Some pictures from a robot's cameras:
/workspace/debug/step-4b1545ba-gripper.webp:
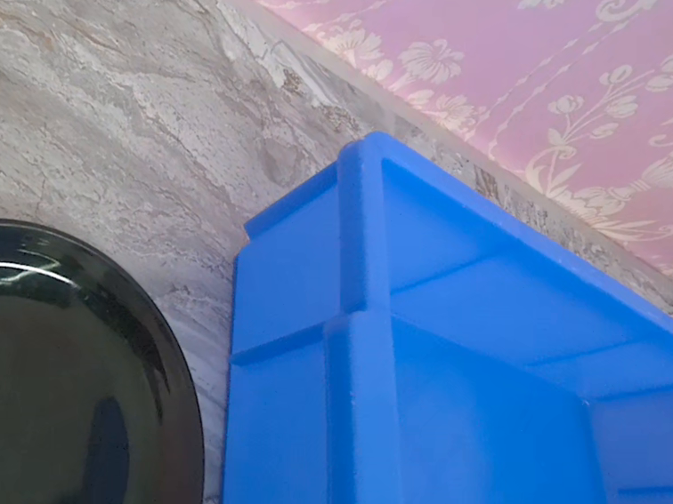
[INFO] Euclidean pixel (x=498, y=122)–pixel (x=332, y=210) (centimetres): 35.0
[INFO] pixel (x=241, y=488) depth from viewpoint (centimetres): 24.3
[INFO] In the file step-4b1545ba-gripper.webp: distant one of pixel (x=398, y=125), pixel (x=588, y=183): pixel (x=588, y=183)
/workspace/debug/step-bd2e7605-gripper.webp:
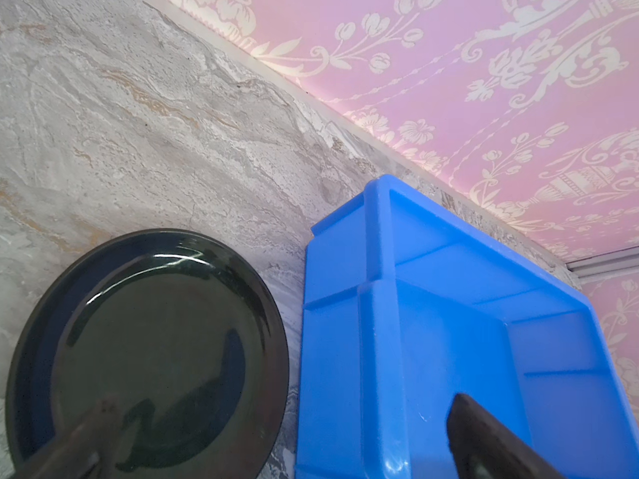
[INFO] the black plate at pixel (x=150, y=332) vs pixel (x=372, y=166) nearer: black plate at pixel (x=150, y=332)
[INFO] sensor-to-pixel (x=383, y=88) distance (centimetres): 40.3
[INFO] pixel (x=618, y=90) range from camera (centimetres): 41.4
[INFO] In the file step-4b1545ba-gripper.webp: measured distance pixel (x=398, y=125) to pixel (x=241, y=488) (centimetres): 30.0
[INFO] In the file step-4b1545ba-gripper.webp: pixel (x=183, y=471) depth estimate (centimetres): 22.6
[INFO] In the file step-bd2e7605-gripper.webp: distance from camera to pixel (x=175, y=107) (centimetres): 25.6
